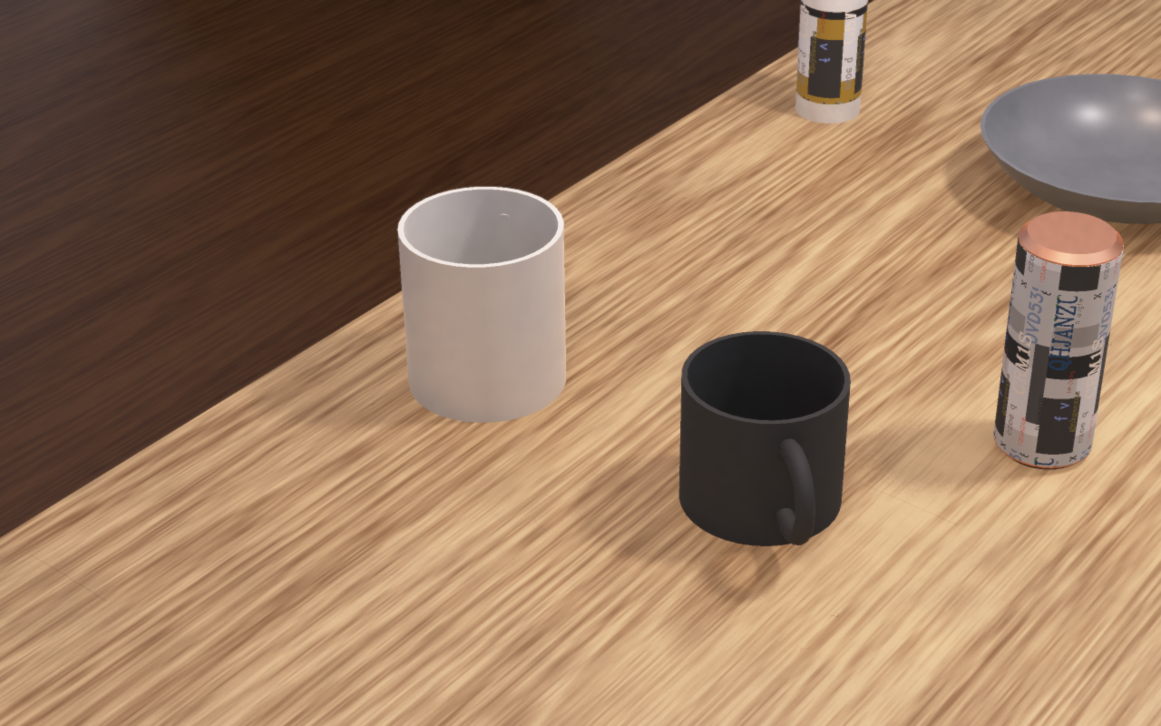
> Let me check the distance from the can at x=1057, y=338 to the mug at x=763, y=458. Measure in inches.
Around 6.7 inches.
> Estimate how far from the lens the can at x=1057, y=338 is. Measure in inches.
40.3 inches from the camera.
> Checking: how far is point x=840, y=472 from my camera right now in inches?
Its depth is about 40.4 inches.
